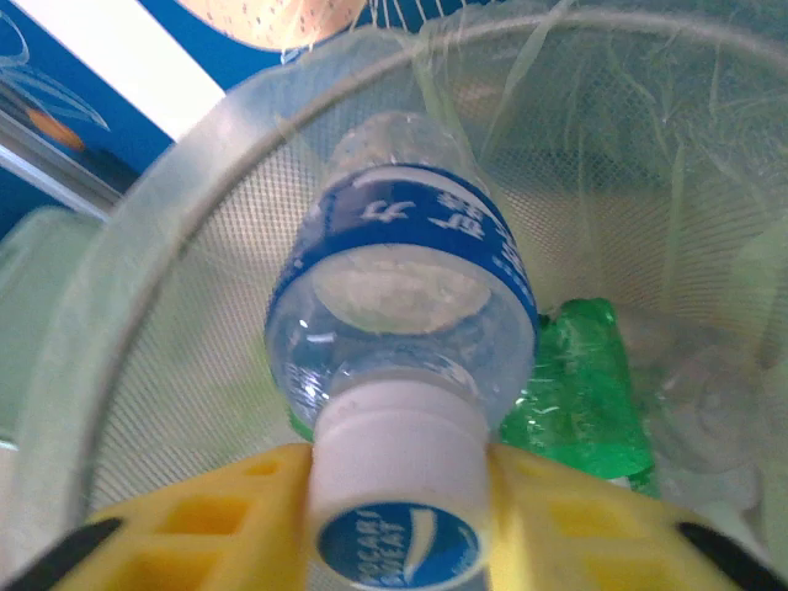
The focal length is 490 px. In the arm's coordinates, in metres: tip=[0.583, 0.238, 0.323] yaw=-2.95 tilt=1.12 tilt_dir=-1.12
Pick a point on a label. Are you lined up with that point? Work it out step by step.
Label: at (382, 544)
Where the gripper would land if lowered vertically: (398, 468)
Error right in the picture ≈ 0.003 m
Error up in the picture ≈ -0.015 m
Picture right, in the arm's axes = (cos(yaw), sin(yaw)) = (cos(-2.95), sin(-2.95)) = (-0.982, -0.190)
Picture up, in the arm's axes = (-sin(yaw), cos(yaw)) = (0.190, -0.982)
Move = error right · picture right + error up · picture up = 0.003 · (-0.982, -0.190) + (-0.015) · (0.190, -0.982) = (-0.006, 0.014) m
New position = tip + move = (0.583, 0.238) + (-0.006, 0.014) = (0.577, 0.252) m
Distance to move = √((-0.006)² + 0.014²) = 0.015 m
Lined up (within 0.02 m)? 0.015 < 0.02, so yes
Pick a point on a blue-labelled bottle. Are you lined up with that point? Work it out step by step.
Blue-labelled bottle: at (400, 325)
Where the gripper would land if lowered vertically: (398, 468)
Error right in the picture ≈ 0.008 m
Error up in the picture ≈ 0.022 m
Picture right, in the arm's axes = (cos(yaw), sin(yaw)) = (cos(-2.95), sin(-2.95)) = (-0.982, -0.190)
Picture up, in the arm's axes = (-sin(yaw), cos(yaw)) = (0.190, -0.982)
Move = error right · picture right + error up · picture up = 0.008 · (-0.982, -0.190) + 0.022 · (0.190, -0.982) = (-0.004, -0.023) m
New position = tip + move = (0.583, 0.238) + (-0.004, -0.023) = (0.579, 0.215) m
Distance to move = √((-0.004)² + (-0.023)²) = 0.023 m
Lined up (within 0.02 m)? 0.023 ≥ 0.02, so no
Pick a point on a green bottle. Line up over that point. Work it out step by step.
Green bottle: at (573, 418)
Where the gripper would land if lowered vertically: (398, 468)
Error right in the picture ≈ 0.020 m
Error up in the picture ≈ 0.040 m
Picture right, in the arm's axes = (cos(yaw), sin(yaw)) = (cos(-2.95), sin(-2.95)) = (-0.982, -0.190)
Picture up, in the arm's axes = (-sin(yaw), cos(yaw)) = (0.190, -0.982)
Move = error right · picture right + error up · picture up = 0.020 · (-0.982, -0.190) + 0.040 · (0.190, -0.982) = (-0.012, -0.043) m
New position = tip + move = (0.583, 0.238) + (-0.012, -0.043) = (0.571, 0.195) m
Distance to move = √((-0.012)² + (-0.043)²) = 0.045 m
Lined up already (within 0.02 m)? 0.045 ≥ 0.02, so no
